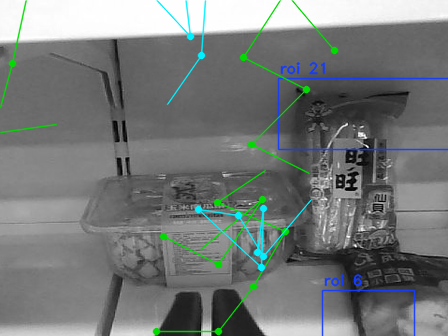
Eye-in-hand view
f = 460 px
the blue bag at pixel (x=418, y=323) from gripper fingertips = 34 cm.
